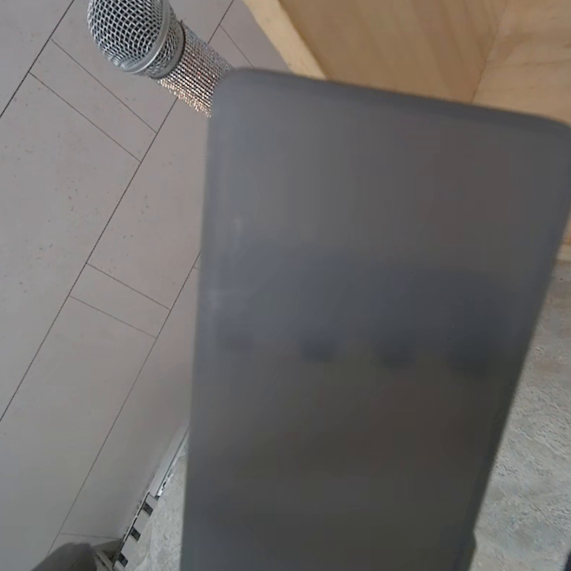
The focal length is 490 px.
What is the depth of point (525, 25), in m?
0.273
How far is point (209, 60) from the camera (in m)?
0.331
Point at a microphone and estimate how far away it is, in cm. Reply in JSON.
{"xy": [140, 34], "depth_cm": 28.7}
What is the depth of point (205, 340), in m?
0.111
